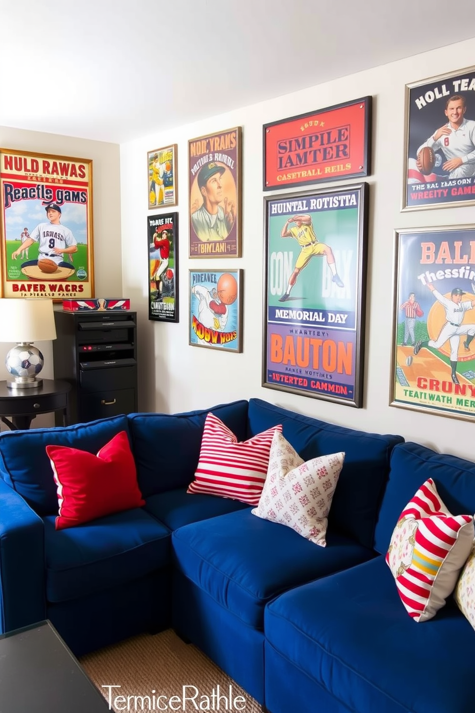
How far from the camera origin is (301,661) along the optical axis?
1.83 m

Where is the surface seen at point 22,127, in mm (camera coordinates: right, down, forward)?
(-1442, -1535, 3975)

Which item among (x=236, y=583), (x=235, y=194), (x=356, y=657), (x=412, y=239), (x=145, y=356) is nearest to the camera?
(x=356, y=657)

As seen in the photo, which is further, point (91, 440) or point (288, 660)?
point (91, 440)

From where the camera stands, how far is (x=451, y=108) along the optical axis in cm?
245

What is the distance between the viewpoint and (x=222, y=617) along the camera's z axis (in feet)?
7.29

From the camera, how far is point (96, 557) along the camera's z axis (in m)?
2.30

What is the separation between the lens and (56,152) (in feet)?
13.8

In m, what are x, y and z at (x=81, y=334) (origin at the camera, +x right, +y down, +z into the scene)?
(-1.04, -0.14, 3.93)

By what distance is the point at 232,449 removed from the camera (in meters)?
2.88

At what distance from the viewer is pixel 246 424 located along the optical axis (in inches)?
129

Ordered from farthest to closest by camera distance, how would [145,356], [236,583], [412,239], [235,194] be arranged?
[145,356] → [235,194] → [412,239] → [236,583]

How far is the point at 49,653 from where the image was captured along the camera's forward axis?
172 cm

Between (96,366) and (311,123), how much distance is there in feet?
6.81

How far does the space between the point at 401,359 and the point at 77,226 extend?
2.70m

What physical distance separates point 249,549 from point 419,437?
970 mm

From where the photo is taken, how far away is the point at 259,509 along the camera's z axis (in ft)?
8.50

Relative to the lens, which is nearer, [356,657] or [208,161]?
[356,657]

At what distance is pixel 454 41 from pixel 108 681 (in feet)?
9.42

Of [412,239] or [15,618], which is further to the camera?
[412,239]

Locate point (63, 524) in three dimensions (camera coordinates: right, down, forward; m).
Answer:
(-0.73, 0.70, 2.48)

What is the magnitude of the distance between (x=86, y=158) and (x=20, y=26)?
2.01 metres

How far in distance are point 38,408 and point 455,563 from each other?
2.62 m
